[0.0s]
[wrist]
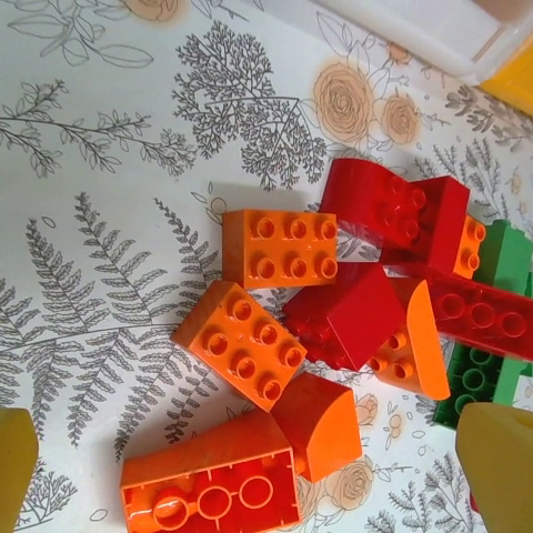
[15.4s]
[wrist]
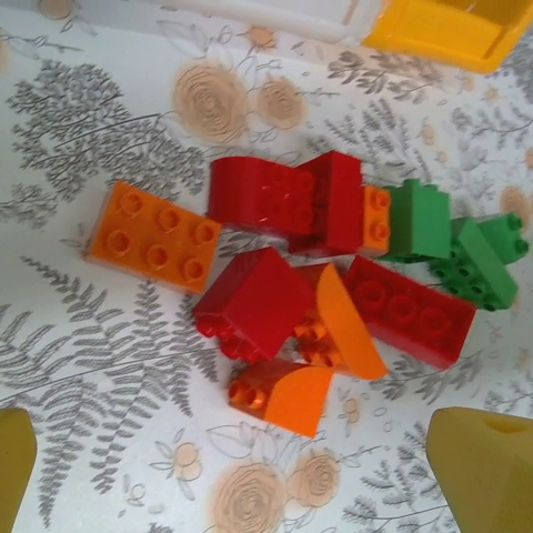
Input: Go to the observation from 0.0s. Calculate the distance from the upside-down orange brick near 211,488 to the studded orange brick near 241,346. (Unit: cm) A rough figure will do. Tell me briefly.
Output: roughly 6 centimeters
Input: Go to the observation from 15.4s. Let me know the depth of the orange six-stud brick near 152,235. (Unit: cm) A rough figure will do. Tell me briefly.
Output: The orange six-stud brick near 152,235 sits about 17 centimeters away.
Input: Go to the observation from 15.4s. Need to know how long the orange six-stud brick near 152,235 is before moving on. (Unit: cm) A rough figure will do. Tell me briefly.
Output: Looks like 5 centimeters.
